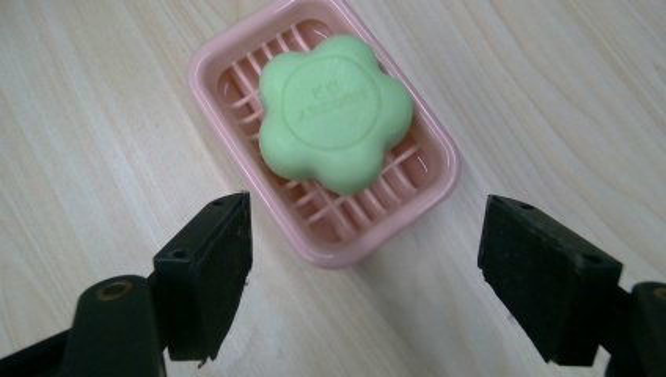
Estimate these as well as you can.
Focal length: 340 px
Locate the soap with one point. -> (333, 110)
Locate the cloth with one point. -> cloth not found
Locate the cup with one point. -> not in view
